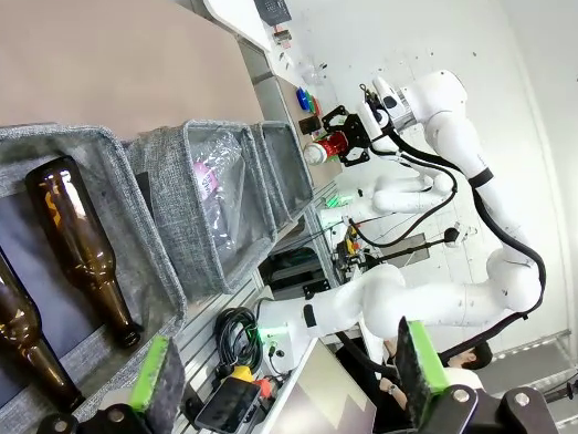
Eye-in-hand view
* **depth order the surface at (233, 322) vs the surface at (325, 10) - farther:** surface at (325, 10)
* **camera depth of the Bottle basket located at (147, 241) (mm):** 396
